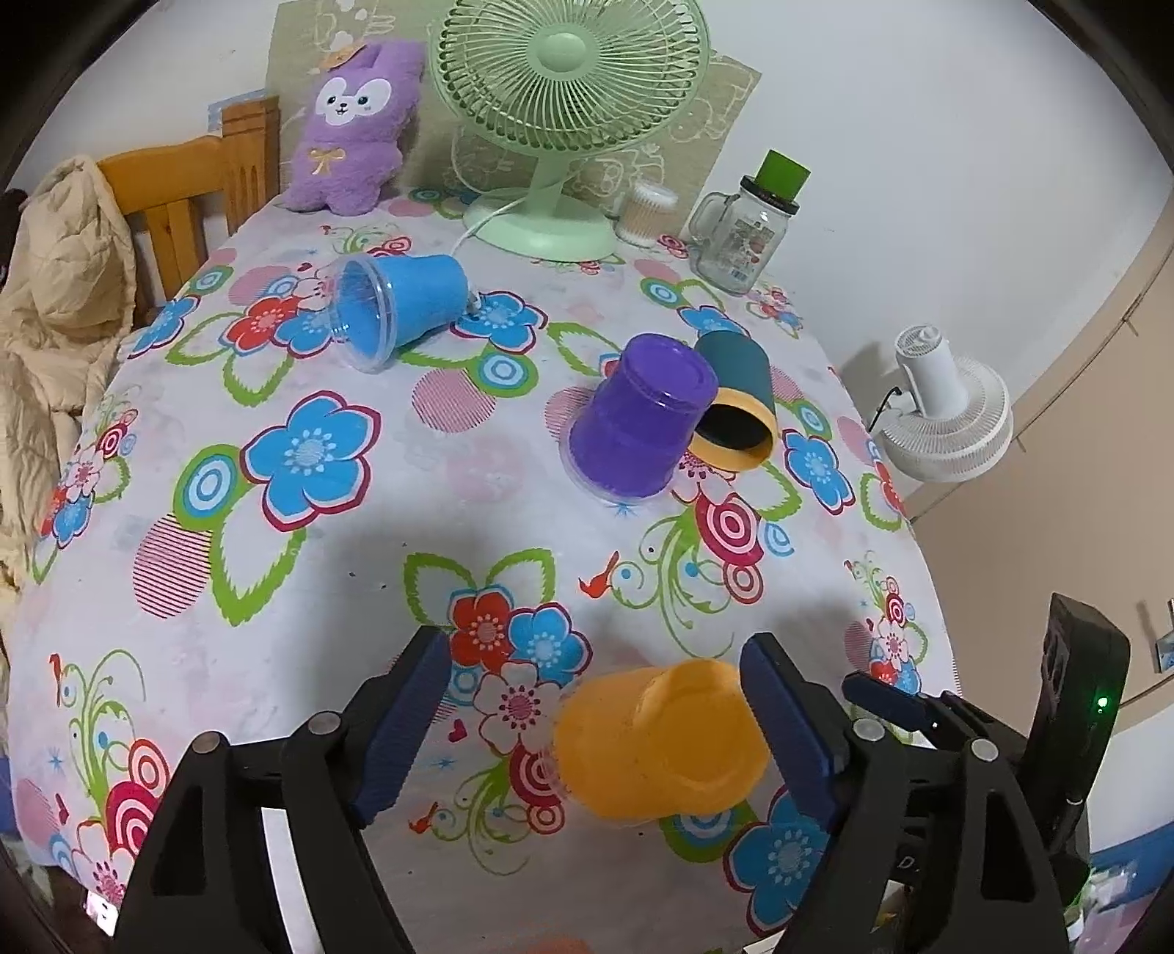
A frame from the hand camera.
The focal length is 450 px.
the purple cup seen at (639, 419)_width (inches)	2.3
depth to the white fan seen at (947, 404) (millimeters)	574
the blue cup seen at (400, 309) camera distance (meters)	0.229
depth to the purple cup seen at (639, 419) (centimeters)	21.9
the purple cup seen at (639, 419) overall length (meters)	0.097
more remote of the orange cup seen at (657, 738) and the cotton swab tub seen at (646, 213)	cotton swab tub
